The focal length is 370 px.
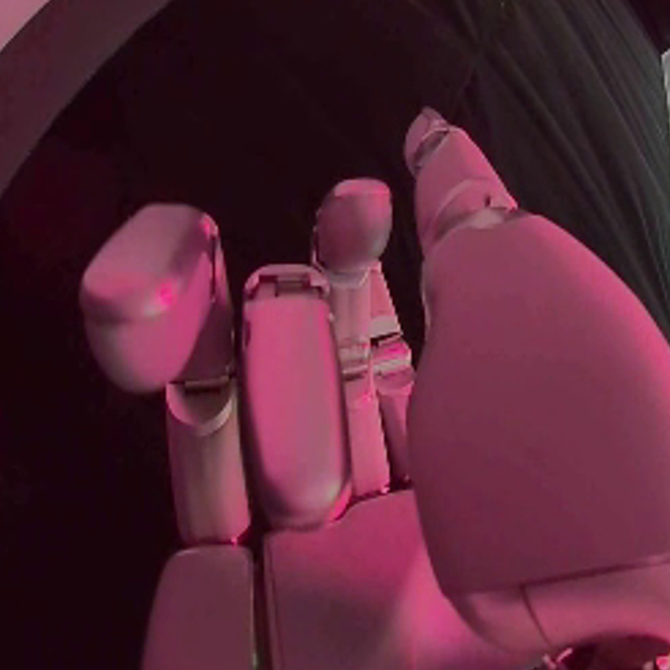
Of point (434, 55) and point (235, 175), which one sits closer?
point (235, 175)

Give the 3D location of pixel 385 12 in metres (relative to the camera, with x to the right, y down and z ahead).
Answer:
(0.078, -0.568, 0.680)

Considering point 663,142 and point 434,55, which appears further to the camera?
point 663,142

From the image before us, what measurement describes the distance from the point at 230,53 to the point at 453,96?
492 millimetres

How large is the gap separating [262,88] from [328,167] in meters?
0.162

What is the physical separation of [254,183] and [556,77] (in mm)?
1002

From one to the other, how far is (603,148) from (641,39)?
4.065 ft

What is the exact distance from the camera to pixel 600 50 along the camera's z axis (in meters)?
1.051

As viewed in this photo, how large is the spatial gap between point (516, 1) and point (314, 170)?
89.4 cm

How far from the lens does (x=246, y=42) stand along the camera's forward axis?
22.60 inches

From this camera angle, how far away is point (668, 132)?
4.114 ft

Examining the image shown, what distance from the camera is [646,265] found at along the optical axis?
3.223 feet

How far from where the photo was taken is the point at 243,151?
1.864 feet

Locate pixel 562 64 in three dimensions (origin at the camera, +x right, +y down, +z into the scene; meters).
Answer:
(0.734, -0.741, 0.920)

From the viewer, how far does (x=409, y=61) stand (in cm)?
69.3

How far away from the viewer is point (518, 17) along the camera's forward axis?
2.818ft

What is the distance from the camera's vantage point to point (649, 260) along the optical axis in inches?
39.29

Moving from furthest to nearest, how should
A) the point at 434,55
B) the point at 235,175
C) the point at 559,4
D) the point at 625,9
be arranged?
the point at 625,9, the point at 559,4, the point at 434,55, the point at 235,175

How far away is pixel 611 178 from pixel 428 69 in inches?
30.86

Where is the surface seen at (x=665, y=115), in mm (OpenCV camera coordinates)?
(1774, -961, 1275)

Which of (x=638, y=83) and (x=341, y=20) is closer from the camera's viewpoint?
(x=341, y=20)

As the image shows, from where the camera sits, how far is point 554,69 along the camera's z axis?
0.894 meters

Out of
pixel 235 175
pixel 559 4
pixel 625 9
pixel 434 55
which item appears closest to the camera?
pixel 235 175
